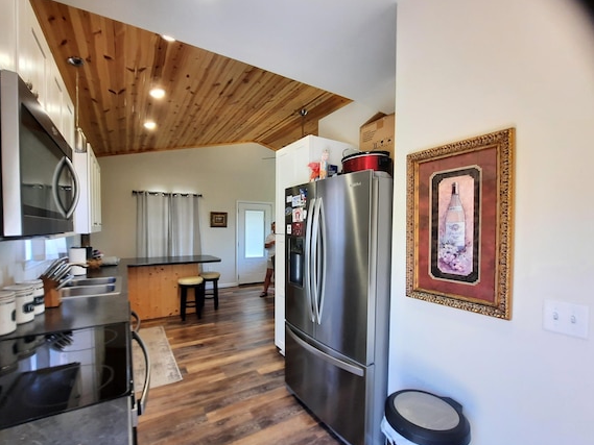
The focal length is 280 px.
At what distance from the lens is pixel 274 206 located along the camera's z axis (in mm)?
7053

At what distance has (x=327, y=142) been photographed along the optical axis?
276 cm

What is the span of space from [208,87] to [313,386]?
2998 millimetres

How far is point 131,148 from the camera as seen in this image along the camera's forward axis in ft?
16.8

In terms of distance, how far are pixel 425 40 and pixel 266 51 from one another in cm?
106

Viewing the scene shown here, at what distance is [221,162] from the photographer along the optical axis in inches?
250

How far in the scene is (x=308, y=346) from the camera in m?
2.00

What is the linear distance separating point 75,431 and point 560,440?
1.56 meters

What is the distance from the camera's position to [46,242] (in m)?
2.26

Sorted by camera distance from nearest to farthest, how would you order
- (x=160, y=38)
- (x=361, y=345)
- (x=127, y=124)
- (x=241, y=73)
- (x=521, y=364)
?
(x=521, y=364)
(x=361, y=345)
(x=160, y=38)
(x=241, y=73)
(x=127, y=124)

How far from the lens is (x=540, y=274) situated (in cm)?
108

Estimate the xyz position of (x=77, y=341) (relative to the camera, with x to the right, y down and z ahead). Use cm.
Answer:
(-98, 53, 116)

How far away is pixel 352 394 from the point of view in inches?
67.0

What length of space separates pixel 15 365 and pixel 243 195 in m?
5.84

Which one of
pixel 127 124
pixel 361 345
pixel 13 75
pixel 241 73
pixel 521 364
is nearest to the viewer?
pixel 13 75

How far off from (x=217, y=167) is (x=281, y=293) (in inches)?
164

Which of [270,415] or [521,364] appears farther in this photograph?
[270,415]

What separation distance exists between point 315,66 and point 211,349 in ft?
10.0

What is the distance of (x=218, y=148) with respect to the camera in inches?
248

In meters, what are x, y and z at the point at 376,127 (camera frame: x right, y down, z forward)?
(0.63, -0.77, 2.30)

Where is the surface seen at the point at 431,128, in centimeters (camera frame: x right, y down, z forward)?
(67, -47, 144)

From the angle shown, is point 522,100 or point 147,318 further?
point 147,318

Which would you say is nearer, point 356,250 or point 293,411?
point 356,250
